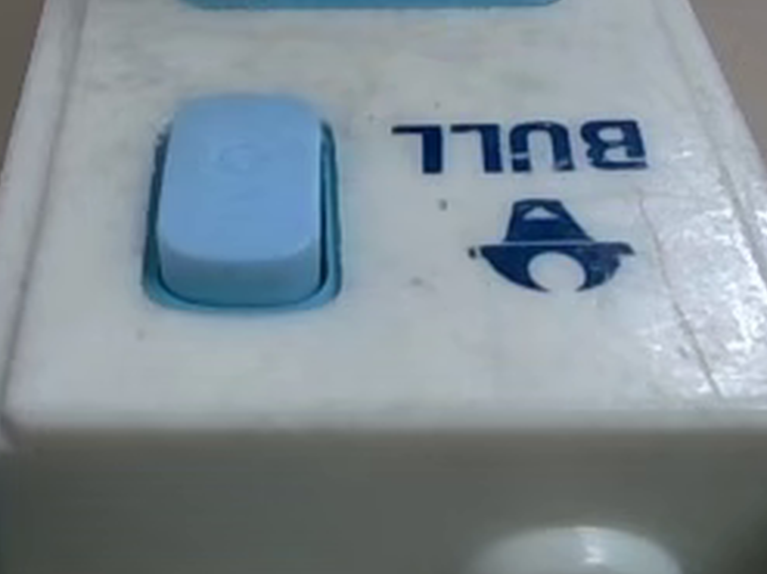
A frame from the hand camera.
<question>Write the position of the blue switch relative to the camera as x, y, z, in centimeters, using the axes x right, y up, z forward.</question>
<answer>[-0.1, -0.2, 7.8]</answer>
